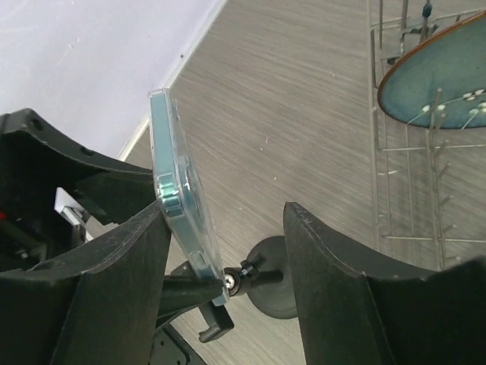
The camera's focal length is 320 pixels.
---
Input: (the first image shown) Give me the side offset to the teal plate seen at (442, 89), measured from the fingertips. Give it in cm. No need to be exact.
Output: 22 cm to the right.
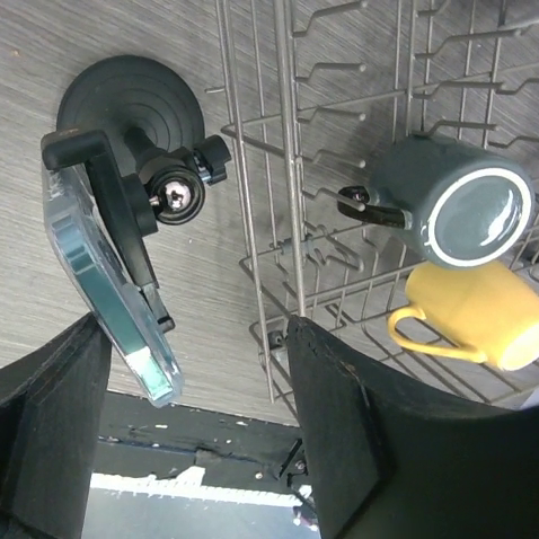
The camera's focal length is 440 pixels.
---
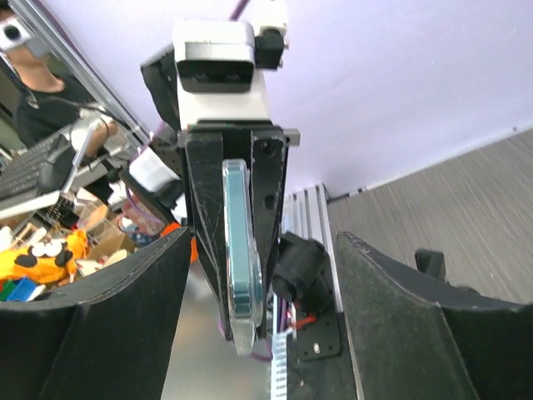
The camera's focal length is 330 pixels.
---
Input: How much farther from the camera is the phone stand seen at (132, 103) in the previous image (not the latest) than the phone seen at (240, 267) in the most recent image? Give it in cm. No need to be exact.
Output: 20 cm.
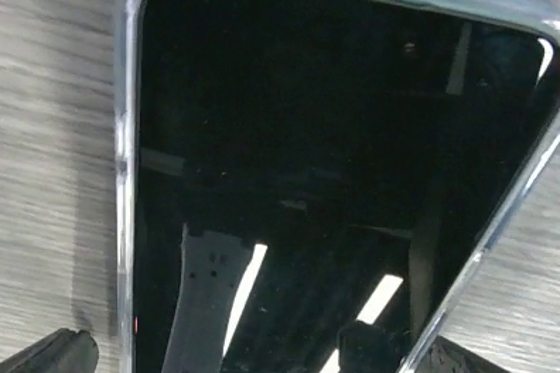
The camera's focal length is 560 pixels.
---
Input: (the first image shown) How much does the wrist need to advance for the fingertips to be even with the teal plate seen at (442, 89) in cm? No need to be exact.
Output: ~19 cm.
